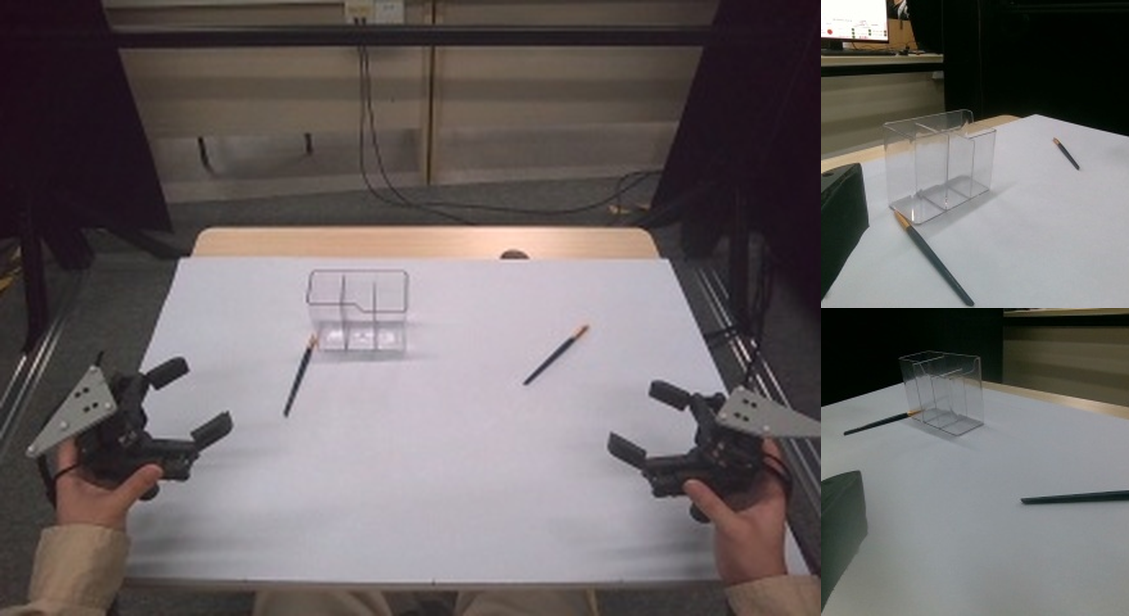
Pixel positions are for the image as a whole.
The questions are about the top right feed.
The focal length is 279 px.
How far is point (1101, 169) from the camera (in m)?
0.47
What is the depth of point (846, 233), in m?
0.08
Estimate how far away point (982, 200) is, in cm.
35.8
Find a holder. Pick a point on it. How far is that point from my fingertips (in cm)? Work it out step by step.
Where the fingertips would meet: at (997, 172), depth: about 11.4 cm
Holder: at (939, 164), depth: about 29.6 cm
Ahead = object depth - fingertip depth = 29.6 - 11.4 = 18.2 cm
Right of the fingertips: about -4.6 cm
Down from the fingertips: about 0.4 cm
Total distance = sqrt(ahead^2 + right^2 + down^2) = sqrt(18.2^2 + (-4.6)^2 + 0.4^2) = 18.8 cm
